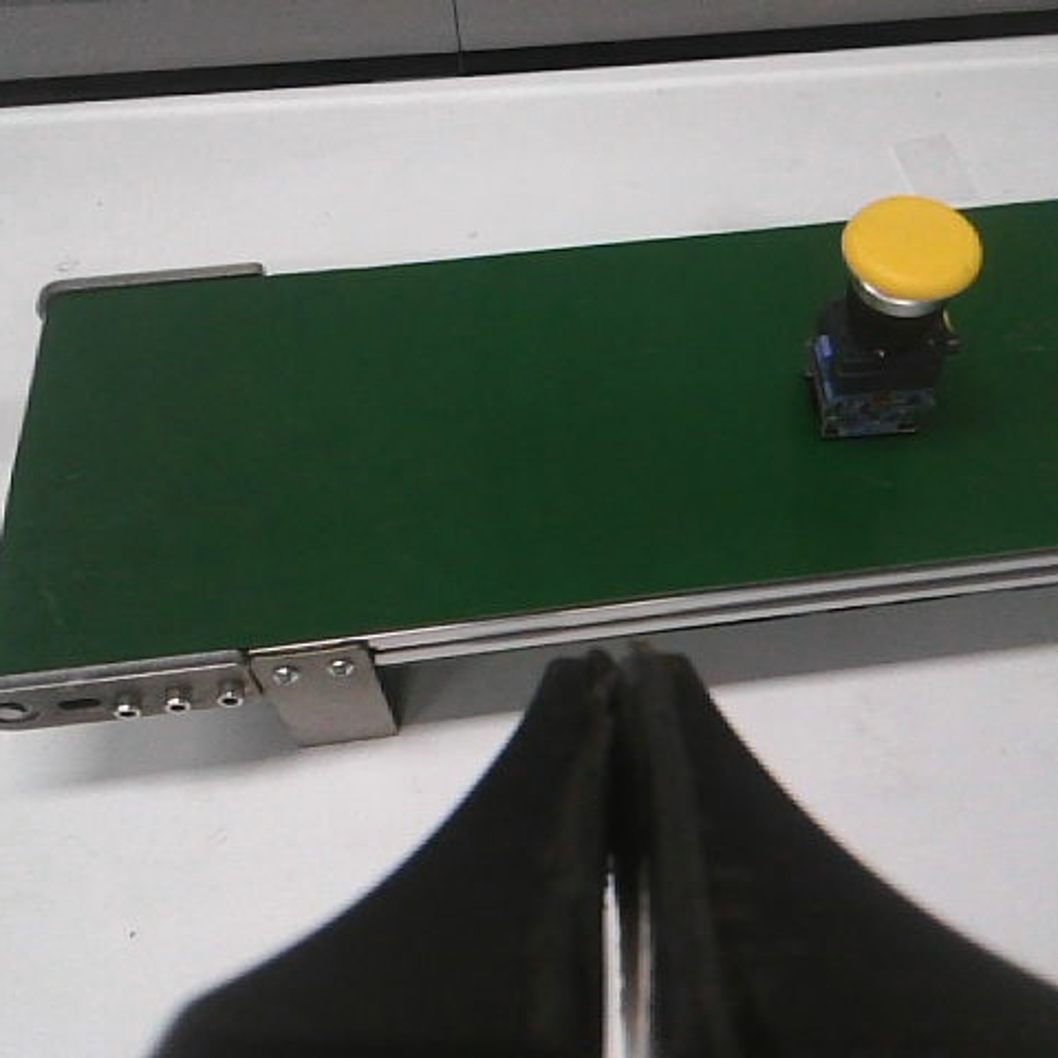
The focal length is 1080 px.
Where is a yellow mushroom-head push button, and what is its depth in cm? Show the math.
Position in the image: (882, 342)
Edge pixels: (857, 436), (928, 199)
Apparent size = √((928 − 857)² + (436 − 199)²) = 247 px
Physical size ≈ 7.8 cm
Distance from the camera = focal length × physical size / apparent size = 1080 × 7.8 / 247 = 34.1 cm
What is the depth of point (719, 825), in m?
0.08
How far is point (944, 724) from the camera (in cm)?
37.2
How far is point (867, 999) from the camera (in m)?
0.06
